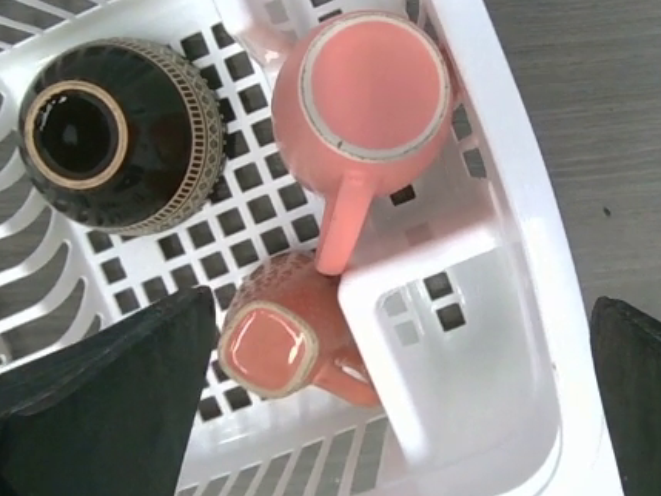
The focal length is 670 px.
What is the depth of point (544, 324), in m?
0.250
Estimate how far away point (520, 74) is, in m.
0.380
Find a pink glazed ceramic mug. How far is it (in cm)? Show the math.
Position in the image: (364, 83)
Edges: (279, 75), (410, 183)
Apparent span = √((410 - 279)² + (183 - 75)²) = 170 px
Physical span ≈ 6.7 cm
Depth = focal length × physical span / apparent span = 670 × 6.7 / 170 = 26.4 cm
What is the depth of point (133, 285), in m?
0.398
